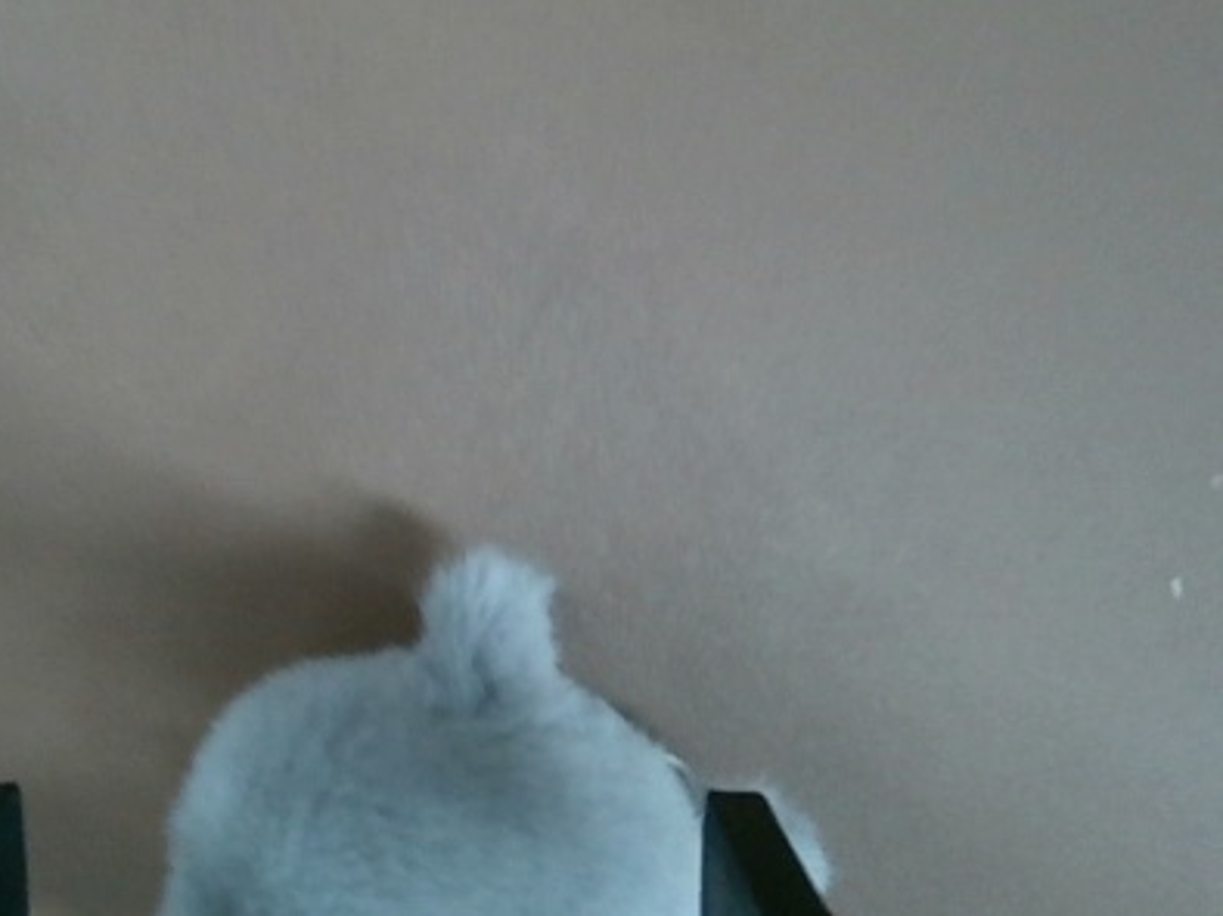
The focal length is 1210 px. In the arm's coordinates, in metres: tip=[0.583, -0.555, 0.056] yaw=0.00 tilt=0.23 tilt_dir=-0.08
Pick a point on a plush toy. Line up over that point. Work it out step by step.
Plush toy: pixel (433, 861)
Where the gripper would land: (360, 855)
Gap right in the image ≈ 0.010 m
Gap up in the image ≈ -0.002 m
Image right, in the arm's axes = (cos(yaw), sin(yaw)) = (cos(0.00), sin(0.00)) = (1.000, 0.000)
Image up, in the arm's axes = (-sin(yaw), cos(yaw)) = (0.000, 1.000)
Move = gap right × image right + gap up × image up = 0.010 × (1.000, 0.000) + (-0.002) × (0.000, 1.000) = (0.010, -0.002) m
New position = tip + move = (0.583, -0.555) + (0.010, -0.002) = (0.593, -0.557) m
Length of the move = √(0.010² + (-0.002)²) = 0.010 m
Lined up before moving (within 0.02 m)? 0.010 < 0.02, so yes
